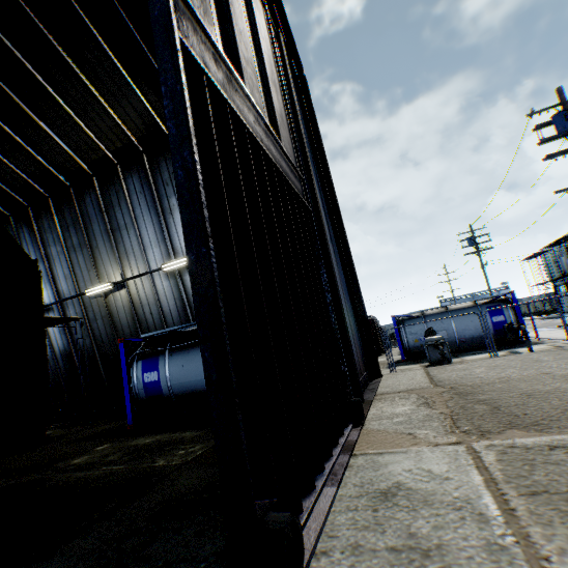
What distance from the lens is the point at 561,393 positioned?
577 centimetres

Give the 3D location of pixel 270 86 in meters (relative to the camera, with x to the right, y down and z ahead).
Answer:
(-0.30, -3.74, 6.48)

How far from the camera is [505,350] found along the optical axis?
17245 mm

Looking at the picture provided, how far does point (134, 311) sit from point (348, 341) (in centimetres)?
1104

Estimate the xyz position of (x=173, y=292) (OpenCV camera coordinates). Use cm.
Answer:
(-491, 41, 1438)

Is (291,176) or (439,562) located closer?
(439,562)

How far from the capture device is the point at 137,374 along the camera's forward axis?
10793 millimetres

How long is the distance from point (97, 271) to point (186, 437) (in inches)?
434

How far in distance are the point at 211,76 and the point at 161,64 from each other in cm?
89

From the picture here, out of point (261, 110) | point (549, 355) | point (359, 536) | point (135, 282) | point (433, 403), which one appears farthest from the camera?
point (135, 282)

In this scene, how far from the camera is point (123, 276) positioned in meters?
15.0

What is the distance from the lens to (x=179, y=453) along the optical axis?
627 centimetres

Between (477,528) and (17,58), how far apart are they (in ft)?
55.0

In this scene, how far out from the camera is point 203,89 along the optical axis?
3274 mm

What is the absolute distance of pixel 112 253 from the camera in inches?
593

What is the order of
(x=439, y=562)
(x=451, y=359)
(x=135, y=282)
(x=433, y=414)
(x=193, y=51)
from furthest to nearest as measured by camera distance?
(x=451, y=359) > (x=135, y=282) > (x=433, y=414) > (x=193, y=51) > (x=439, y=562)

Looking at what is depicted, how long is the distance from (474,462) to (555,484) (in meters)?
0.79

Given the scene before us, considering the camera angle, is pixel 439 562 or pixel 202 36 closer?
pixel 439 562

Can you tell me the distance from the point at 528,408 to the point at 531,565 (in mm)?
3894

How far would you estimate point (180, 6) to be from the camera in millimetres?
3264

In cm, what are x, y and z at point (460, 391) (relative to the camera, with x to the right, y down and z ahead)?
(383, 236, 734)

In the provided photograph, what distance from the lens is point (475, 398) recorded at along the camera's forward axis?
647cm

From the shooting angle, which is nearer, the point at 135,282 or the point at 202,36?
the point at 202,36
